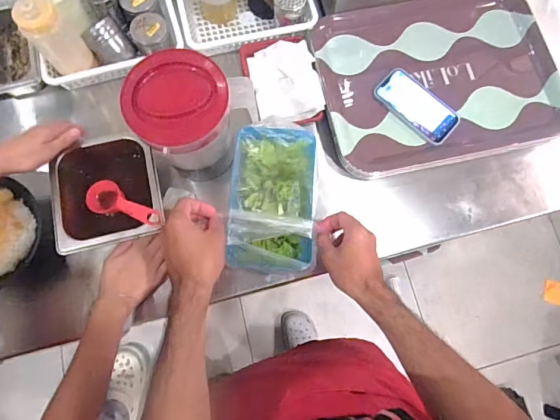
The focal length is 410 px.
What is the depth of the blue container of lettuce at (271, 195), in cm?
63.5
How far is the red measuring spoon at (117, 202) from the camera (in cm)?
64.7
